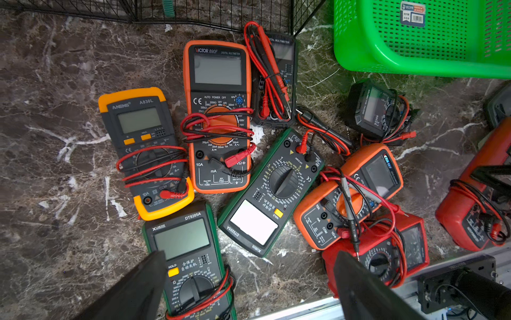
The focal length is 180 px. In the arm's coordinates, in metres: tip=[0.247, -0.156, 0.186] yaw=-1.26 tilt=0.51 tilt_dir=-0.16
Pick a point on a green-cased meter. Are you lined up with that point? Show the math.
Green-cased meter: at (199, 284)
Where the gripper would land: (220, 194)
Offset right in the image ≈ -0.030 m
Offset up in the image ≈ -0.105 m
Image right, in the arm's axes = (cos(yaw), sin(yaw)) = (cos(-1.26), sin(-1.26)) = (0.306, -0.952)
Image up, in the arm's axes = (-sin(yaw), cos(yaw)) = (0.952, 0.306)
Move = offset right * image right + offset up * image up = -0.030 * (0.306, -0.952) + (-0.105) * (0.952, 0.306) = (-0.109, -0.004) m
Goal = tip + move = (0.247, -0.156) + (-0.109, -0.004) = (0.138, -0.160) m
Length of the move = sqrt((-0.109)^2 + (-0.004)^2) = 0.109 m
Lined up (within 0.02 m)? 0.109 >= 0.02, so no
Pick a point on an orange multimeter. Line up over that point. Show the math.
Orange multimeter: at (215, 126)
Where the gripper would land: (220, 194)
Offset right in the image ≈ -0.011 m
Offset up in the image ≈ 0.084 m
Image right, in the arm's axes = (cos(yaw), sin(yaw)) = (cos(-1.26), sin(-1.26)) = (0.306, -0.952)
Image up, in the arm's axes = (-sin(yaw), cos(yaw)) = (0.952, 0.306)
Move = offset right * image right + offset up * image up = -0.011 * (0.306, -0.952) + 0.084 * (0.952, 0.306) = (0.077, 0.036) m
Goal = tip + move = (0.247, -0.156) + (0.077, 0.036) = (0.324, -0.120) m
Length of the move = sqrt(0.077^2 + 0.036^2) = 0.085 m
Lined up already (within 0.02 m)? 0.085 >= 0.02, so no
